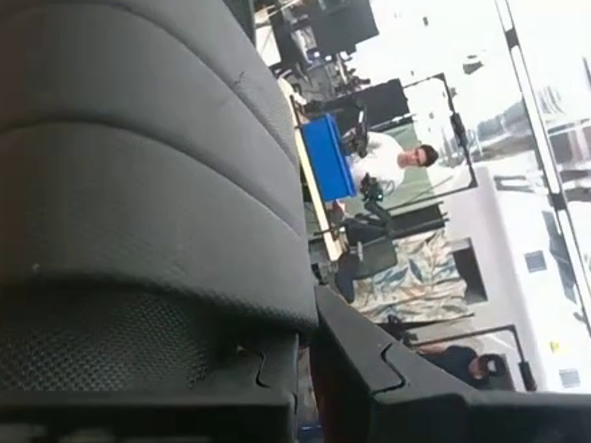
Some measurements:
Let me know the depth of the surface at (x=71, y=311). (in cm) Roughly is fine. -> Close to 6 centimeters.
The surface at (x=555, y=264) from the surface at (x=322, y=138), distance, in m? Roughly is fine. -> 2.49 meters or so.
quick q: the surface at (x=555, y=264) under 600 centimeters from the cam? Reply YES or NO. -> YES
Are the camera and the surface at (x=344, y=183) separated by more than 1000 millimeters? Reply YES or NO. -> YES
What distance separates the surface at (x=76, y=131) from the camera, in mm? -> Estimated at 72 millimeters.
